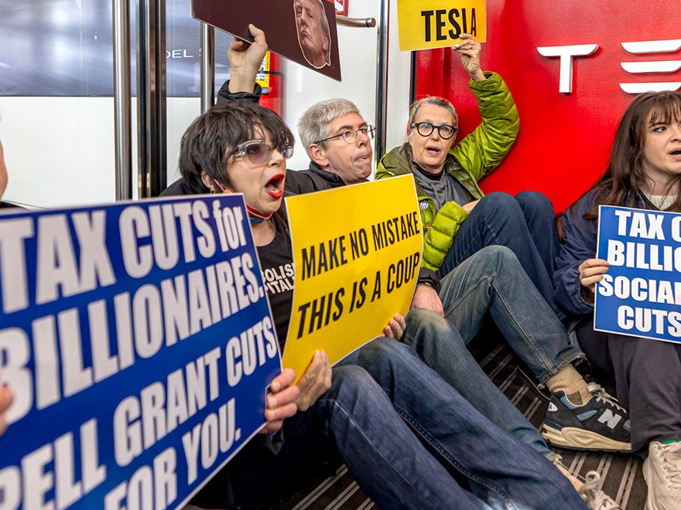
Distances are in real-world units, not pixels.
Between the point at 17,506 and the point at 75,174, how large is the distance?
1.85 metres

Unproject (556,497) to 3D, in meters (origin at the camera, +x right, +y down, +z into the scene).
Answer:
(0.36, 0.41, 1.14)

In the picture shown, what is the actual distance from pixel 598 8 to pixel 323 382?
2.06 meters

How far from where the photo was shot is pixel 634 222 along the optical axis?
1849 millimetres

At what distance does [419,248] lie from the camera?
1.57 m

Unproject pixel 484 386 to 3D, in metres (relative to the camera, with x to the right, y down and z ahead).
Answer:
(0.33, 0.30, 1.53)

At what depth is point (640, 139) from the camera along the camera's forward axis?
2083mm

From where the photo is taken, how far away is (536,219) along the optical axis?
88.1 inches

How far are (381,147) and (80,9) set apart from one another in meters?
1.40

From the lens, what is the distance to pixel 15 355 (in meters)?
0.55

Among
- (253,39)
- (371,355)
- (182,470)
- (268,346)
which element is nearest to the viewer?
(182,470)

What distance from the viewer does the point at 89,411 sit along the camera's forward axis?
635 millimetres

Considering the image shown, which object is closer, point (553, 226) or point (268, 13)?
point (268, 13)

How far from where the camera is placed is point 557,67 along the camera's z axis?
2.62 meters

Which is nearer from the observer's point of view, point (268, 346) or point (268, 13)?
point (268, 346)

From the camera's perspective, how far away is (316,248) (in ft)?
3.83

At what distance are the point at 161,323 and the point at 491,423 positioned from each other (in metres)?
0.70

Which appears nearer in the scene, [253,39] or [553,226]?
[253,39]

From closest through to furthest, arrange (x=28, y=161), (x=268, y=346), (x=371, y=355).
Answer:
(x=268, y=346) → (x=371, y=355) → (x=28, y=161)

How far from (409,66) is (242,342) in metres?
2.34

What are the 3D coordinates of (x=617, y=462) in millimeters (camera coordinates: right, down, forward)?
(724, 543, 1791)

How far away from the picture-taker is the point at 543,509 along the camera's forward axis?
114cm

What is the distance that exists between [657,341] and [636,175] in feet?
1.91
